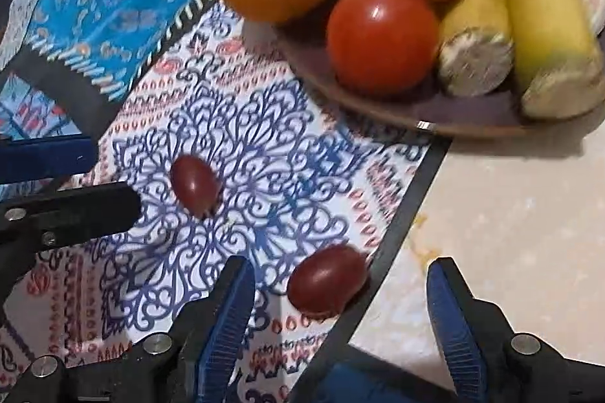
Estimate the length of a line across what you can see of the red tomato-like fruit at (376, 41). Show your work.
Real span ≈ 4.4 cm
Edge pixels: (327, 41), (438, 41)
Span in pixels = 438 - 327 = 111 px
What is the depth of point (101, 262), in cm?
14.9
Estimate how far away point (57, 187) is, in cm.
17.7
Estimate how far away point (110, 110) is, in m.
0.21
